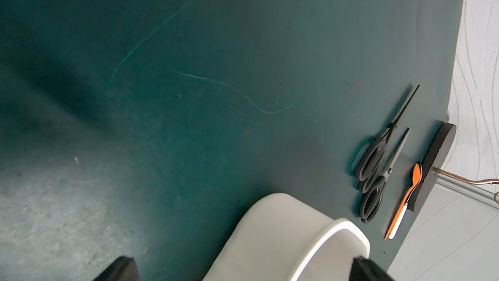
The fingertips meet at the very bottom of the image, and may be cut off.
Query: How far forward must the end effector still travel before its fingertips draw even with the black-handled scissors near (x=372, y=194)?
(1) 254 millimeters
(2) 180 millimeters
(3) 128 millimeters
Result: (1)
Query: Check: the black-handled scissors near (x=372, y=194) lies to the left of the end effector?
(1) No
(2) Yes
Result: (1)
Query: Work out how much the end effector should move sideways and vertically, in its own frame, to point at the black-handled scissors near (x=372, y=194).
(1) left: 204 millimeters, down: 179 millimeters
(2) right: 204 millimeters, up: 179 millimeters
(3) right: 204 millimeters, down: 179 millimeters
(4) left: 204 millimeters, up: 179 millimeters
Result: (3)
